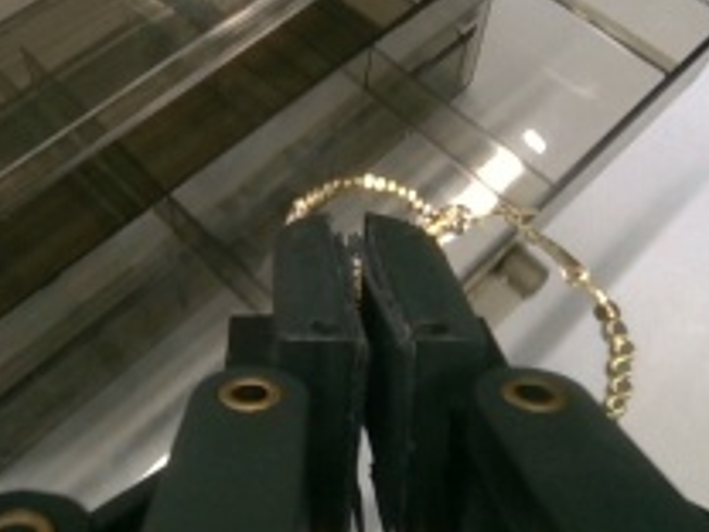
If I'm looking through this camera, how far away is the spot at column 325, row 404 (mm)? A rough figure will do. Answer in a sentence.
It's roughly 81 millimeters from the lens.
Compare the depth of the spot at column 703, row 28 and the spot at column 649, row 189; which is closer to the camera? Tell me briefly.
The spot at column 703, row 28, I think.
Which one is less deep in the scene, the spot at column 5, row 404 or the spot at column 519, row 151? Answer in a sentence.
It looks like the spot at column 5, row 404 is nearer.
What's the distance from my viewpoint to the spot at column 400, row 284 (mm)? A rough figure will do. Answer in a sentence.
That's 90 millimeters.
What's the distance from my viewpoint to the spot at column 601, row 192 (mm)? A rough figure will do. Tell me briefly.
Around 293 millimeters.
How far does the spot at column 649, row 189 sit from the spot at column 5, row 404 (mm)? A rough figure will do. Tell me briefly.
roughly 241 millimeters
